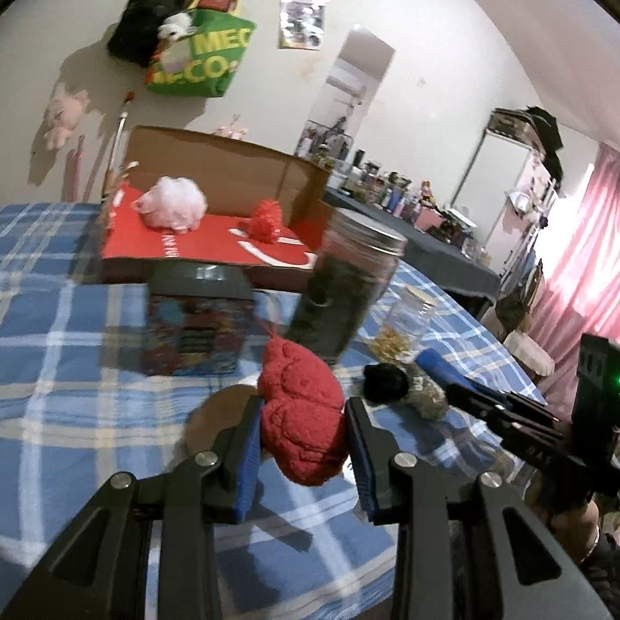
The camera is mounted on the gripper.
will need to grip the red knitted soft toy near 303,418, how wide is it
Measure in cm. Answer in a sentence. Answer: The real-world width of the red knitted soft toy near 303,418 is close to 3.2 centimeters.
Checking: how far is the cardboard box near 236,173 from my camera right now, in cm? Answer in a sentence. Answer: The cardboard box near 236,173 has a depth from the camera of 43.7 centimeters.
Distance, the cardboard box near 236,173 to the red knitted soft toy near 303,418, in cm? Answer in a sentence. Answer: The Euclidean distance from the cardboard box near 236,173 to the red knitted soft toy near 303,418 measures 46.4 centimeters.
